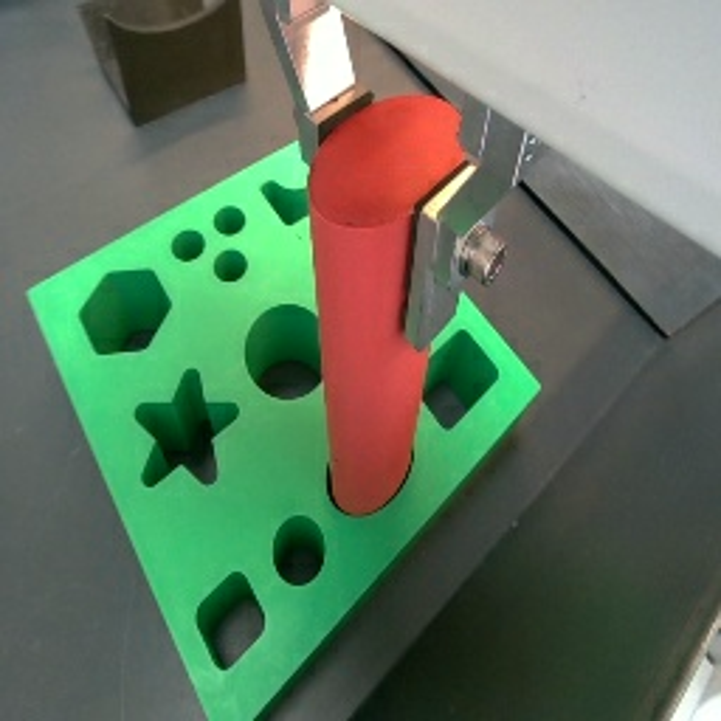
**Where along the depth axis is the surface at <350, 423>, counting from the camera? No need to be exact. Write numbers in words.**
Eighteen centimetres

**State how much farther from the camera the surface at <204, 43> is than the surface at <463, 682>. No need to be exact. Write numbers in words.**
Twenty-one centimetres

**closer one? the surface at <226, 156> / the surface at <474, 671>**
The surface at <474, 671>

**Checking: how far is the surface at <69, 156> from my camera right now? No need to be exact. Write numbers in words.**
Thirty-nine centimetres

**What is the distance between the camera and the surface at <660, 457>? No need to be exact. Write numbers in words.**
Twenty-three centimetres

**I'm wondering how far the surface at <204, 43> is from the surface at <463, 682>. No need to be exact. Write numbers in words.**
Forty-four centimetres

